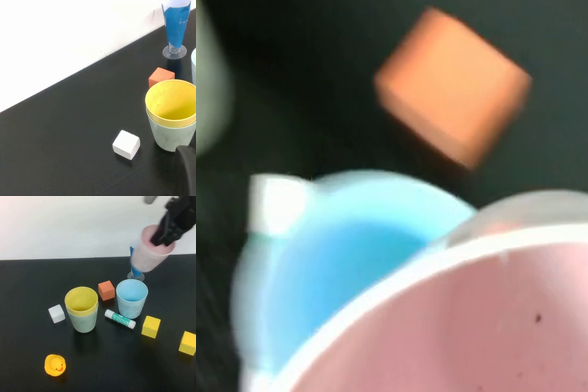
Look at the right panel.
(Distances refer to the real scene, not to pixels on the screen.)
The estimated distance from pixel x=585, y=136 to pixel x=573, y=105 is 0.015 meters.
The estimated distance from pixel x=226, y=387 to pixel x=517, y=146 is 0.154 meters.
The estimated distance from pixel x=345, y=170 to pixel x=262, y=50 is 0.064 meters.
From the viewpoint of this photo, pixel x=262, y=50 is 0.346 meters away.
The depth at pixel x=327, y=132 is 0.339 meters.
